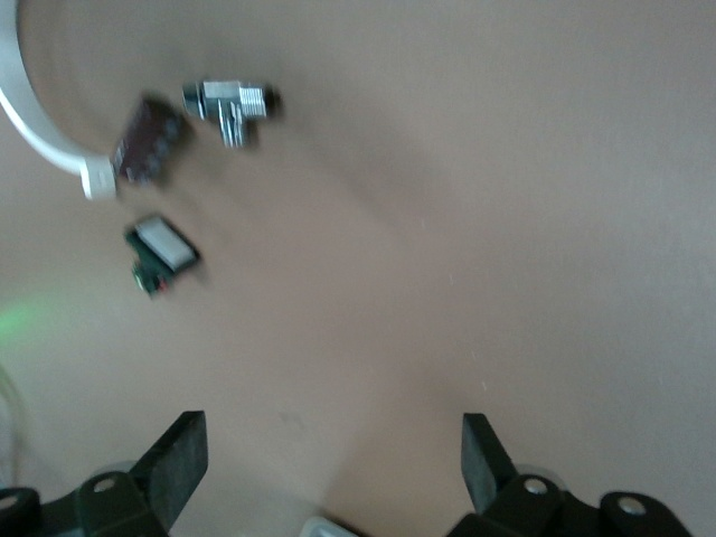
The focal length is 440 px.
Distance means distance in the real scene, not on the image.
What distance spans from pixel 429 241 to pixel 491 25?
0.421 ft

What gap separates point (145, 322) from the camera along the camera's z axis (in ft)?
1.31

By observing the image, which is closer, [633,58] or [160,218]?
[633,58]

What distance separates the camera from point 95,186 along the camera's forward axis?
0.33 m

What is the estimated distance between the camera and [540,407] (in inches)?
12.01

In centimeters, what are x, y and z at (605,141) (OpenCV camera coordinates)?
(13.4, -7.2, 23.6)

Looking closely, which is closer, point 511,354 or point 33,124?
point 511,354

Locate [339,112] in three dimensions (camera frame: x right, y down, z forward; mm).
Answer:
(-14, -103, 276)

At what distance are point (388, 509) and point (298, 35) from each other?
38.3cm

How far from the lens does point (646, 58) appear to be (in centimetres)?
21.8

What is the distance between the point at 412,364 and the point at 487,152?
0.16m

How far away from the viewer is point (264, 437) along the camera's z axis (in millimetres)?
404

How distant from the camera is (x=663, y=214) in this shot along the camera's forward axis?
0.24m

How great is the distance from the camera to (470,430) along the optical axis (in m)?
0.14

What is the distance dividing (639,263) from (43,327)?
537 mm

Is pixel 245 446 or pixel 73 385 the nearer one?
pixel 245 446

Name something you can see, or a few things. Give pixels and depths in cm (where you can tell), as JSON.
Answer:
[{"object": "small black switch", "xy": [163, 248], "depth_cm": 33.1}, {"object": "metal fitting", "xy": [231, 103], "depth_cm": 27.5}, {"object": "white ring", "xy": [34, 123]}]

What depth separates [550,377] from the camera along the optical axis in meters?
0.29
